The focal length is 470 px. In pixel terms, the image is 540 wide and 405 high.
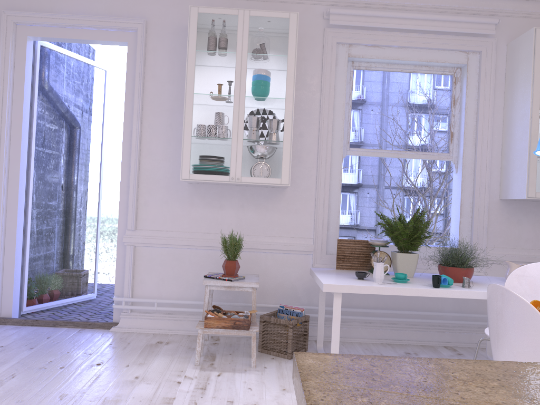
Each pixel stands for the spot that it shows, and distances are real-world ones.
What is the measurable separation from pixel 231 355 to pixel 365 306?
4.03 feet

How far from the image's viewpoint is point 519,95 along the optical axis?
146 inches

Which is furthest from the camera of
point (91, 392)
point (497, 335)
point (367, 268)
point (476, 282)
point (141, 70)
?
point (141, 70)

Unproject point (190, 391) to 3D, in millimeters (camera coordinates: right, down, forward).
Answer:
(-453, 1080, 2671)

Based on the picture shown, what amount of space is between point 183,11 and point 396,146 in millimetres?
2134

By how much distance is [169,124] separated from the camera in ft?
12.7

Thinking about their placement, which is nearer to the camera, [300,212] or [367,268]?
[367,268]

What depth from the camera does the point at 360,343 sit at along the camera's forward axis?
12.5 ft

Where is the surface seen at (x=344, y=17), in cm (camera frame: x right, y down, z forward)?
(61, -152, 383)

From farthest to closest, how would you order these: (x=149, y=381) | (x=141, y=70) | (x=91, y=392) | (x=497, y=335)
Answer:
(x=141, y=70) > (x=149, y=381) > (x=91, y=392) > (x=497, y=335)

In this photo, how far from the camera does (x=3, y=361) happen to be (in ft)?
9.81

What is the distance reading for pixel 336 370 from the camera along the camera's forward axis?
705 millimetres

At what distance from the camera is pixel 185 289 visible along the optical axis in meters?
3.87

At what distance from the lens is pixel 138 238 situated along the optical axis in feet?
12.6

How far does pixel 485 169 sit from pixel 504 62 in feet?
3.02

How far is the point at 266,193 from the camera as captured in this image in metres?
3.89

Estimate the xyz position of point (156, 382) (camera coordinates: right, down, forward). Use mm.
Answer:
(-672, 1070, 2777)

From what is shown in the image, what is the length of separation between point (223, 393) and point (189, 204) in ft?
5.46

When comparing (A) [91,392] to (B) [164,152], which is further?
(B) [164,152]

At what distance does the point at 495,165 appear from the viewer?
155 inches

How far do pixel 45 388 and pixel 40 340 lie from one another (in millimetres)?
951

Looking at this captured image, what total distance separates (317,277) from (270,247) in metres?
0.77
